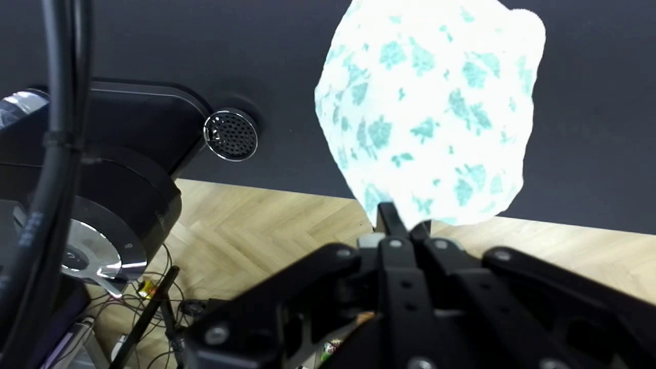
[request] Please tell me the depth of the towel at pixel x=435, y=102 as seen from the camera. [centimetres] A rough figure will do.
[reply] 17 centimetres.
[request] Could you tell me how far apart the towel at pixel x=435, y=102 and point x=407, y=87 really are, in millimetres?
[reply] 15 millimetres.
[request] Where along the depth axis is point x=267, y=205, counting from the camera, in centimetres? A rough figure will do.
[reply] 169 centimetres.
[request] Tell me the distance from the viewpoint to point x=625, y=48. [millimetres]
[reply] 511 millimetres.
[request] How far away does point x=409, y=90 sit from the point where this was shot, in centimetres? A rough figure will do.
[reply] 17 centimetres.
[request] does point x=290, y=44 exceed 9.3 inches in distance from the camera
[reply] Yep.
